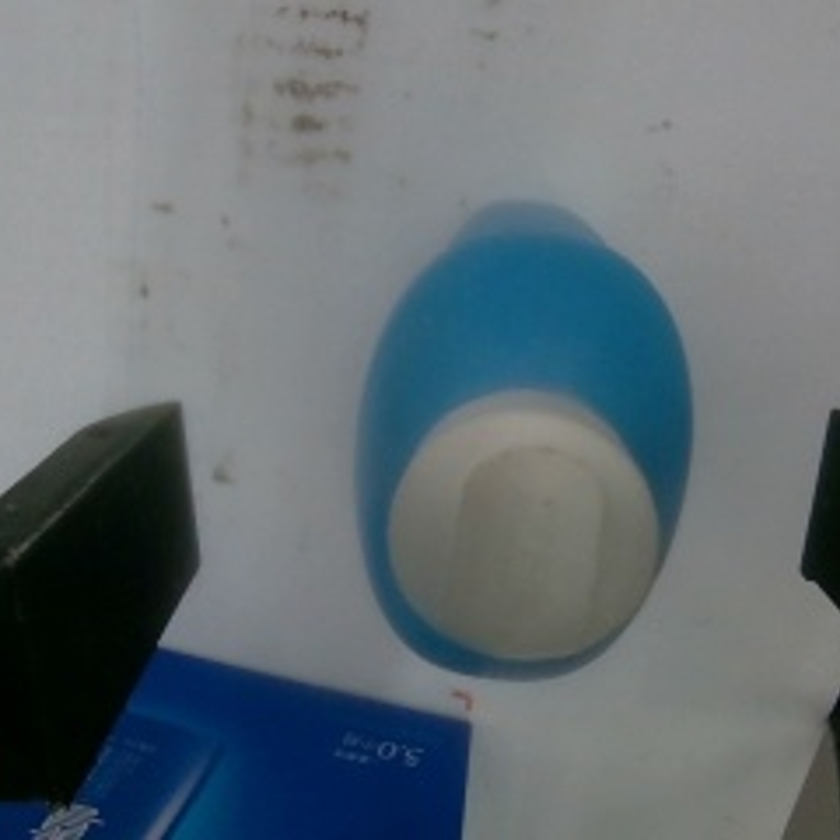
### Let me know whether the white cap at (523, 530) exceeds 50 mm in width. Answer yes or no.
No

